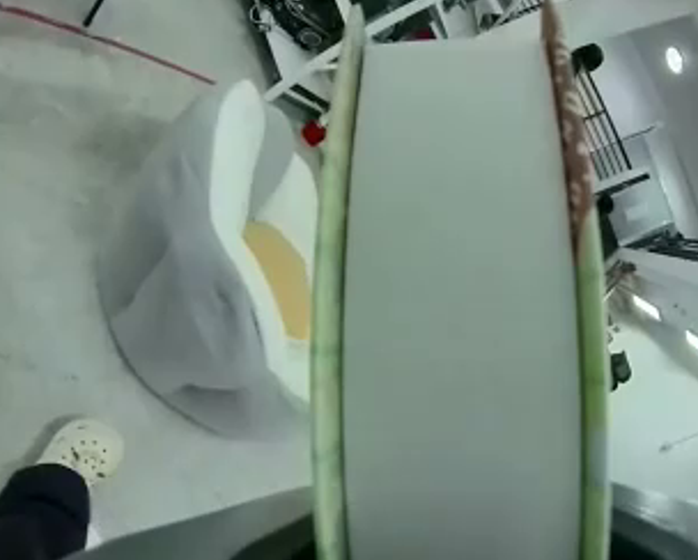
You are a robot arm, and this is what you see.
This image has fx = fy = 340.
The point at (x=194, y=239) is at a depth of 58.5 cm.
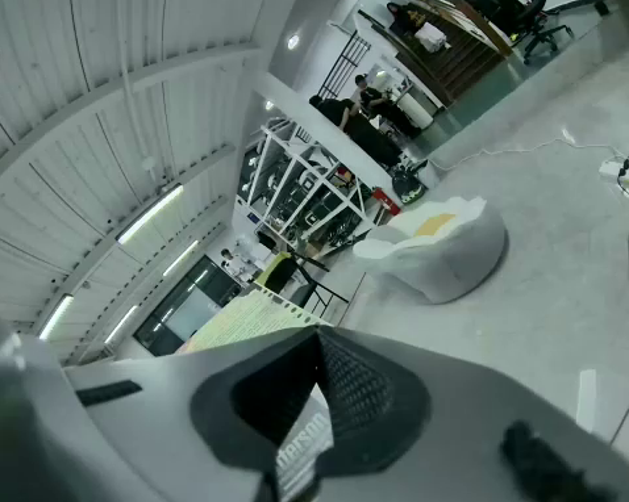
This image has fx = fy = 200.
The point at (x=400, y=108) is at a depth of 312.9 cm.
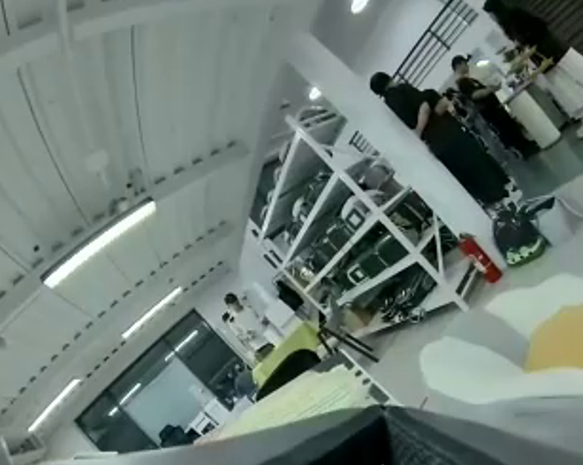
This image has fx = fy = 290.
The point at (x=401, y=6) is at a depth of 691.9 cm.
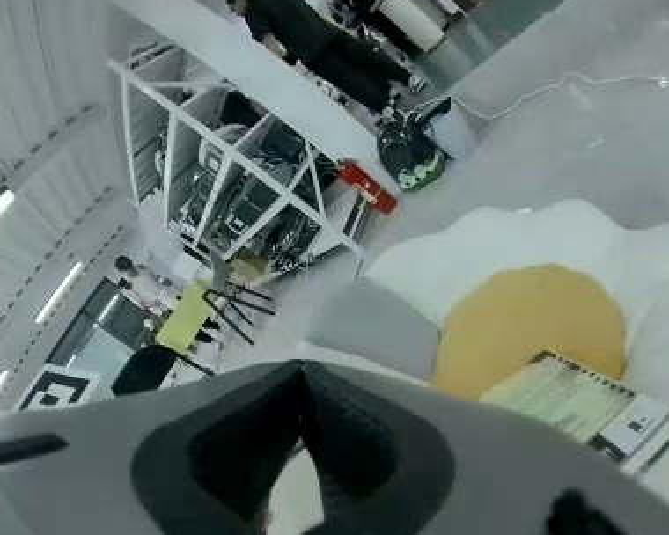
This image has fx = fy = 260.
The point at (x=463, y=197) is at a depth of 125.9 cm.
